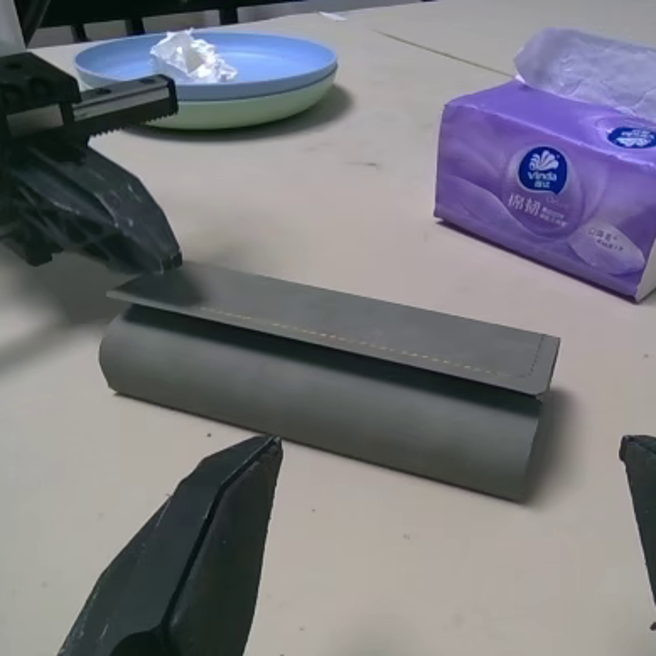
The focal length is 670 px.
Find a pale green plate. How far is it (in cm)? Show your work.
Pixel: (267, 108)
Edges: (149, 126), (327, 93)
Apparent span = sqrt((327 - 149)^2 + (126 - 93)^2) = 181 px
Real span ≈ 12.9 cm
Distance = focal length * real span / apparent span = 670 * 12.9 / 181 = 47.8 cm
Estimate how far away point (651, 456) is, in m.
0.11
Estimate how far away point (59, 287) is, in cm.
30.2
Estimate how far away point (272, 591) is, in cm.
18.4
